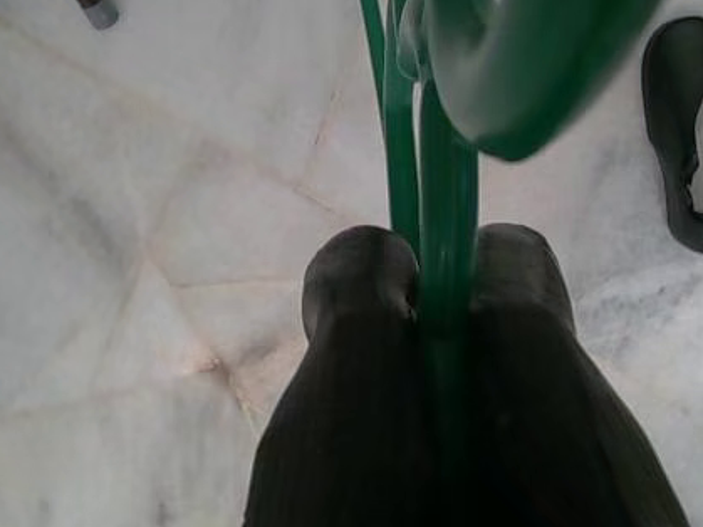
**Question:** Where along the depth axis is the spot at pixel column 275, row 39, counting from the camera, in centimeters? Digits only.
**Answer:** 56.6

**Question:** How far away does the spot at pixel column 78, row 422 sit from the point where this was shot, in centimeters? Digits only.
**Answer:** 77.0

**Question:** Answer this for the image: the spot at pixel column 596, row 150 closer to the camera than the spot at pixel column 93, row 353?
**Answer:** Yes.

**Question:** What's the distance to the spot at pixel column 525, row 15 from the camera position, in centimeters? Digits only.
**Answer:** 7.5

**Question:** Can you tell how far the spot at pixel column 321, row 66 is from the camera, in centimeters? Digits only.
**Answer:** 56.7

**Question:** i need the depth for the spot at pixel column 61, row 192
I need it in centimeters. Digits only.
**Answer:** 66.0

